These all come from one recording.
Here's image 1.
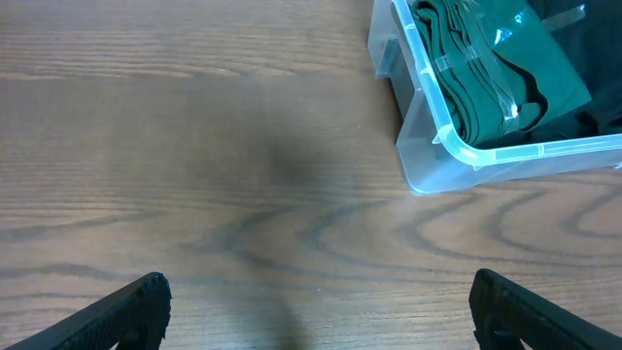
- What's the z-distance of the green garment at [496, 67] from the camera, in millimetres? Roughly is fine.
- approx. 280 millimetres
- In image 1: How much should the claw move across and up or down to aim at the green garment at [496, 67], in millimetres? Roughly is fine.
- right by 163 millimetres; up by 36 millimetres
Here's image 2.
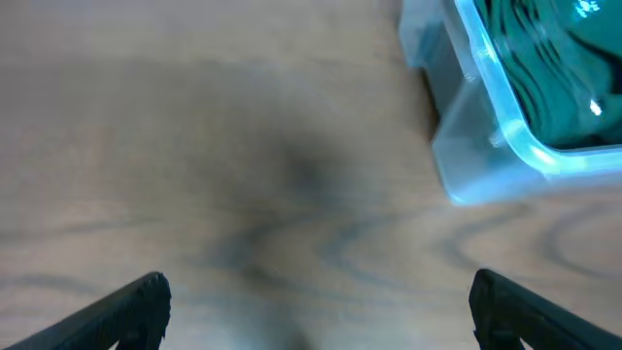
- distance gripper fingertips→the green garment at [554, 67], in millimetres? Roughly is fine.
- approx. 243 millimetres
